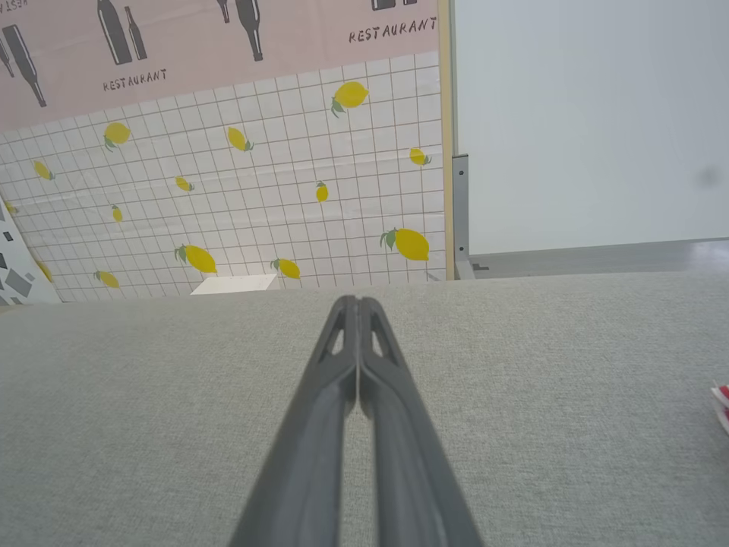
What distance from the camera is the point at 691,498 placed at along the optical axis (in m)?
0.19

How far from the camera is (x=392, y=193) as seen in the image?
88.6cm

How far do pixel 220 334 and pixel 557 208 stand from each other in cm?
97.7

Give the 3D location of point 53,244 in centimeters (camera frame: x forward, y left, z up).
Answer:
(108.2, 94.9, 9.0)

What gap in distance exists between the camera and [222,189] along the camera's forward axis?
932 millimetres

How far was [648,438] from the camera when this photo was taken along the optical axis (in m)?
0.23

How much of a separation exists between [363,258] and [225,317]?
58.5 centimetres

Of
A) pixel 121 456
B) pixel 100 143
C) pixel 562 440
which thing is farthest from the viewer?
pixel 100 143

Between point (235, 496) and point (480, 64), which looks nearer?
point (235, 496)

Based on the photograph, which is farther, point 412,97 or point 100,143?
point 100,143

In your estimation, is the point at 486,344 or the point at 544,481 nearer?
the point at 544,481

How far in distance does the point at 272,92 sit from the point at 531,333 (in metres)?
0.75

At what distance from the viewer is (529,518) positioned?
0.19 m

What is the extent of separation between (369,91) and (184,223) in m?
0.59

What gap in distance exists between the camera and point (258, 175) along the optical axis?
904 mm

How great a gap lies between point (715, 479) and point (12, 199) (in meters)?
1.50

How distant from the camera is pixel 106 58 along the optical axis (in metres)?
0.81

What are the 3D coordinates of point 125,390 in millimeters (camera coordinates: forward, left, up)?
(317, 209, -103)

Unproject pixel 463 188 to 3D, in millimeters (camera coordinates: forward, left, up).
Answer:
(1031, -269, 231)

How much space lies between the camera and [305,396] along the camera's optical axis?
76 millimetres

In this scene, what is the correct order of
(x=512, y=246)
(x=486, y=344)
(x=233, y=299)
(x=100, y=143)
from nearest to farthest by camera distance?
(x=486, y=344)
(x=233, y=299)
(x=100, y=143)
(x=512, y=246)

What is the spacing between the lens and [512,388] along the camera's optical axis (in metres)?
0.27

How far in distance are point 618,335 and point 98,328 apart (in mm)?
542
